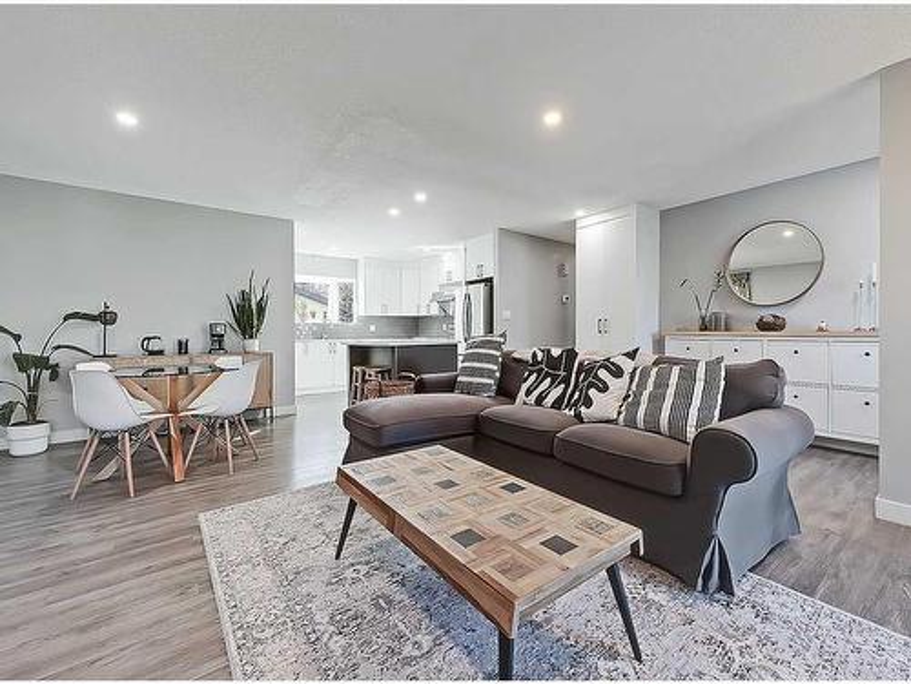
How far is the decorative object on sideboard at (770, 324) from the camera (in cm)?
409.4
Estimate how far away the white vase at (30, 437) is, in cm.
360.2
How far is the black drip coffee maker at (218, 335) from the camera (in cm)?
470.7
